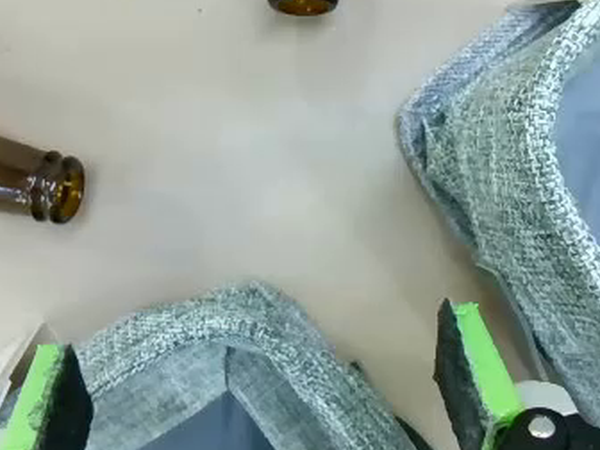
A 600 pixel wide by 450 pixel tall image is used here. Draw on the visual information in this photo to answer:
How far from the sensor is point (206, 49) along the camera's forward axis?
25.4 cm

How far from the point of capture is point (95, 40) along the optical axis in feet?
0.837

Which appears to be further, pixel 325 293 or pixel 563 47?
pixel 325 293

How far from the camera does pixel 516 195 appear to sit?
14.6cm

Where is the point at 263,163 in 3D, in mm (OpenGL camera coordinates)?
(-14, 24, -253)

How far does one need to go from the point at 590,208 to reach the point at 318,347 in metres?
0.128

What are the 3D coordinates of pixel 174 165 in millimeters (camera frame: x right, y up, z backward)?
(-50, 24, -254)

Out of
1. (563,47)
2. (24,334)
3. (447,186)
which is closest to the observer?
(563,47)

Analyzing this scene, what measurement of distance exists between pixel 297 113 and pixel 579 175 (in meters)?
0.115

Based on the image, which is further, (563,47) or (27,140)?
(27,140)

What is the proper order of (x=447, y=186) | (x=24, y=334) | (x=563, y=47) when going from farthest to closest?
(x=24, y=334), (x=447, y=186), (x=563, y=47)

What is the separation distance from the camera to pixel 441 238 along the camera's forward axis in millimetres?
251

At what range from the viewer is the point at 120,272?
0.255 meters

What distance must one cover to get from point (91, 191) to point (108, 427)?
0.321ft

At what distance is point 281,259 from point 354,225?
3.1 cm

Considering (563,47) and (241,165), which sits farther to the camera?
(241,165)

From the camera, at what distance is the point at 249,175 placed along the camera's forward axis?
0.830 ft

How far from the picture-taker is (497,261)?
0.595 ft

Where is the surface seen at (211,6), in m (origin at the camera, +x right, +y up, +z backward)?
(-0.035, 0.090, -0.253)

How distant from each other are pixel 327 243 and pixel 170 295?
0.066 m

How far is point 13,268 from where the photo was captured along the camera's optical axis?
0.256 meters

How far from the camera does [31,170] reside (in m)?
0.230

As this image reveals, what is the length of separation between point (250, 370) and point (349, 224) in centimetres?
6.7
